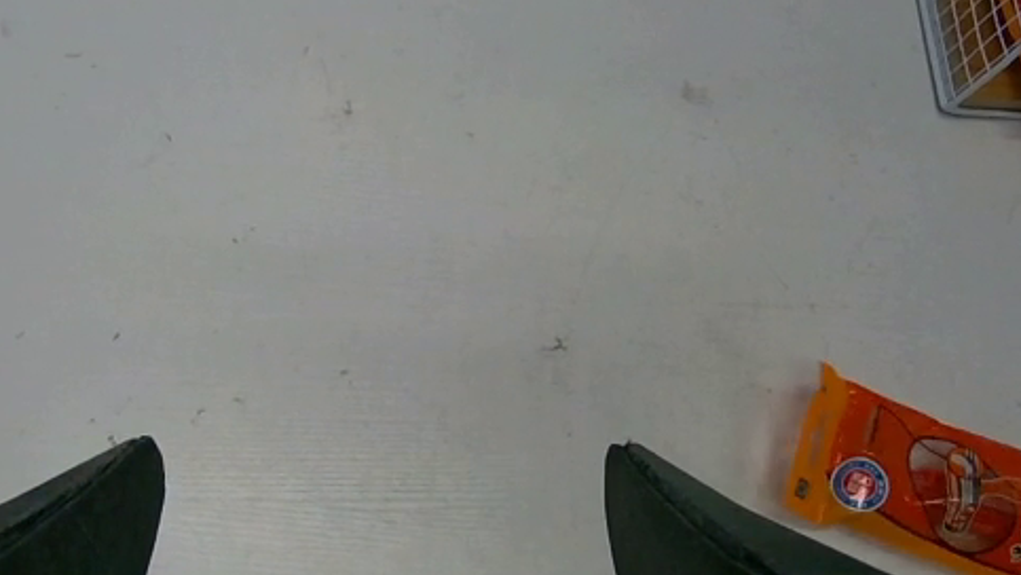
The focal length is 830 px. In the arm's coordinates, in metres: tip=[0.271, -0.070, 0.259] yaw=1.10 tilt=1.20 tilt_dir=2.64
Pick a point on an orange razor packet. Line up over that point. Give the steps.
Orange razor packet: at (994, 510)
Spot straight below the gripper: (369, 563)
Gap right in the image ≈ 0.288 m
Gap up in the image ≈ 0.025 m
Image right, in the arm's axes = (cos(yaw), sin(yaw)) = (cos(1.10), sin(1.10)) = (0.454, 0.891)
Image up, in the arm's axes = (-sin(yaw), cos(yaw)) = (-0.891, 0.454)
Move = gap right × image right + gap up × image up = 0.288 × (0.454, 0.891) + 0.025 × (-0.891, 0.454) = (0.108, 0.268) m
New position = tip + move = (0.271, -0.070) + (0.108, 0.268) = (0.379, 0.198) m
Length of the move = √(0.108² + 0.268²) = 0.289 m
Lined up before moving (within 0.02 m)? 0.289 ≥ 0.02, so no
